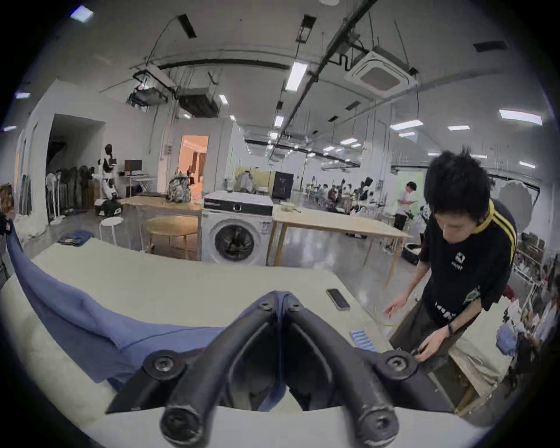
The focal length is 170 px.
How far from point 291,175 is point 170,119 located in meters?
5.873

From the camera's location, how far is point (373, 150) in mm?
5388

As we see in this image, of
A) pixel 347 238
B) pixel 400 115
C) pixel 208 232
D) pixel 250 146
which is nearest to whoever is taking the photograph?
pixel 208 232

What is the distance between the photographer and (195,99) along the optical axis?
3.712 m

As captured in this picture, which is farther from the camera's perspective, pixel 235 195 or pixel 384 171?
pixel 384 171

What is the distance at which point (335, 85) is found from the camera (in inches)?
181.68

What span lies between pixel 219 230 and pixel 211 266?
545 millimetres

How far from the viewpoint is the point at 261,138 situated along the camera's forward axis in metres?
7.662

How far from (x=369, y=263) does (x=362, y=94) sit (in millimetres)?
6386

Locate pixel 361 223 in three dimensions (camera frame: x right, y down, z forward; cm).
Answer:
(101.8, -1.1, 190.3)

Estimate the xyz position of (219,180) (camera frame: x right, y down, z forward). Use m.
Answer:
(-2.267, -1.660, 5.854)

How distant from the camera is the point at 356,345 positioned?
452 mm

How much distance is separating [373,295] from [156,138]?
723.8 centimetres

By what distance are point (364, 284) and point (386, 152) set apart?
5.895 metres

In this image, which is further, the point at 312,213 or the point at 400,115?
the point at 400,115

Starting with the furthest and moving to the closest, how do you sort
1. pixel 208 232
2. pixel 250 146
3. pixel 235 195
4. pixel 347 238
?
pixel 250 146
pixel 347 238
pixel 235 195
pixel 208 232

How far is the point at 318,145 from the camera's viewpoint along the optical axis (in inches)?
315.19

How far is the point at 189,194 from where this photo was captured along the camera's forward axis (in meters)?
1.478

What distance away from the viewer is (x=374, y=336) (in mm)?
498

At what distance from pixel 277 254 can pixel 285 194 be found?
672.4 centimetres

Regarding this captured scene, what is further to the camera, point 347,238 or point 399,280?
point 347,238

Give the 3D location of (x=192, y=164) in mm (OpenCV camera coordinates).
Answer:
(-3709, -2528, 6141)

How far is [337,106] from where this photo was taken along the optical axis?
645.0cm
